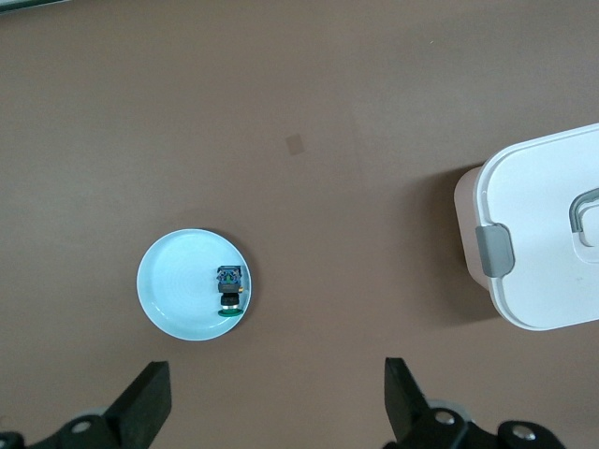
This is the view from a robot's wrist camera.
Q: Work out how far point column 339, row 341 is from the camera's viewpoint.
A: 61 centimetres.
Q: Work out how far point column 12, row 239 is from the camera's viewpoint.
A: 59 centimetres.
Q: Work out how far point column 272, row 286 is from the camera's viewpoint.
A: 60 centimetres.
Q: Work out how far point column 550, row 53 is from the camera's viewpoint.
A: 56 centimetres.
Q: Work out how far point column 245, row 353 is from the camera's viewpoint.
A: 61 centimetres.
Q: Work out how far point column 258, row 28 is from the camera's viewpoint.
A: 56 centimetres.
